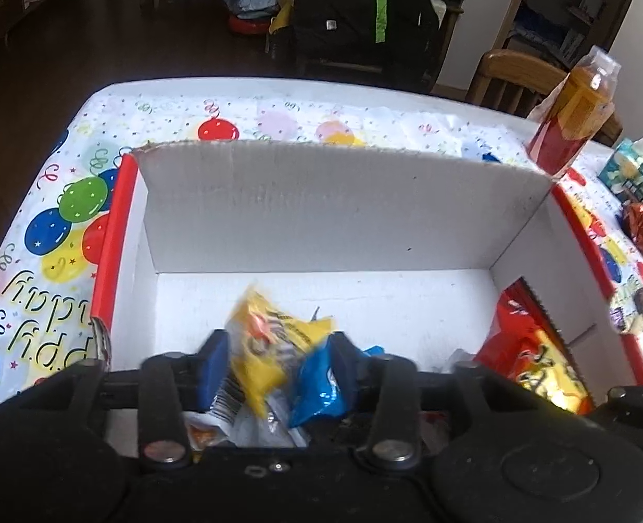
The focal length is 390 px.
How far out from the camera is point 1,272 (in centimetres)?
21.5

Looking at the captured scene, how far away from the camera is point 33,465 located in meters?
0.045

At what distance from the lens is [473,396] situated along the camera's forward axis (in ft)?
0.260

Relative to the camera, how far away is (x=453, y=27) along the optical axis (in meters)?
1.713

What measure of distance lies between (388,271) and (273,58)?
197.6cm

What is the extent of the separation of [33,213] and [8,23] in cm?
284.4

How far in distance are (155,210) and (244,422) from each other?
0.409 ft

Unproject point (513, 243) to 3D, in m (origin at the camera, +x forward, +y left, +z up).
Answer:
(0.288, -0.156, 0.013)

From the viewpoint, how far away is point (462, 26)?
174.3 centimetres

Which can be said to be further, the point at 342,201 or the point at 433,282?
the point at 433,282

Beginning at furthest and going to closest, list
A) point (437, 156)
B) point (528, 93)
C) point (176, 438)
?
point (528, 93)
point (437, 156)
point (176, 438)

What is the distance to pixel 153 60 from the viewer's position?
173.0 centimetres

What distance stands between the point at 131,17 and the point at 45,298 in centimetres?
276.0

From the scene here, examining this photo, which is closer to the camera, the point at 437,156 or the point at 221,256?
the point at 437,156

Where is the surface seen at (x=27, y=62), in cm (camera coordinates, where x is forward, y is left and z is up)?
(160.0, 173.5, 120.1)

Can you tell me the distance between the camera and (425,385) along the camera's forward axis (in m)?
0.094

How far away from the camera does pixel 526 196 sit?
246mm

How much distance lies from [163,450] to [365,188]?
0.623ft

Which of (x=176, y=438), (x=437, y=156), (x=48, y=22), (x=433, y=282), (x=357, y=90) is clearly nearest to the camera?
(x=176, y=438)

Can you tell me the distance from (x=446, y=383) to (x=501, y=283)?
24.2 cm

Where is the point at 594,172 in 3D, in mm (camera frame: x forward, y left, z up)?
(500, -445, 136)

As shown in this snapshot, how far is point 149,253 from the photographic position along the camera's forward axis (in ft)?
0.747

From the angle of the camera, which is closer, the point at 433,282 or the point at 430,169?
the point at 430,169
